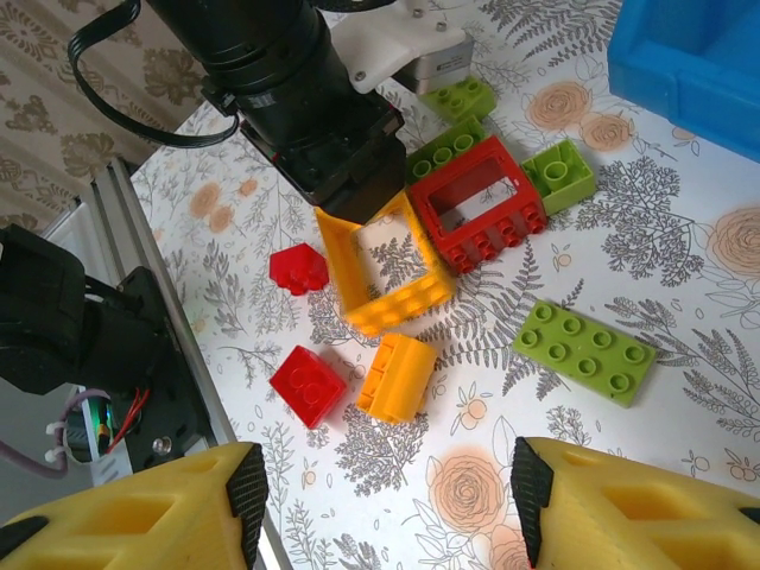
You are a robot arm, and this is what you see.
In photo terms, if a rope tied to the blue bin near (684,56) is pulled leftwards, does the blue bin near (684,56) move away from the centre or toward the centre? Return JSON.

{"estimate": "toward the centre"}

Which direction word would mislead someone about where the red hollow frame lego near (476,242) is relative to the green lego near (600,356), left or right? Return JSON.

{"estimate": "right"}

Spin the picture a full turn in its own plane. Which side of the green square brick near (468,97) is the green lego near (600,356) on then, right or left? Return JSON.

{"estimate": "right"}

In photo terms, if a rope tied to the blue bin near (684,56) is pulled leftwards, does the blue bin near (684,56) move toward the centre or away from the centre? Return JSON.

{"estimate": "toward the centre"}

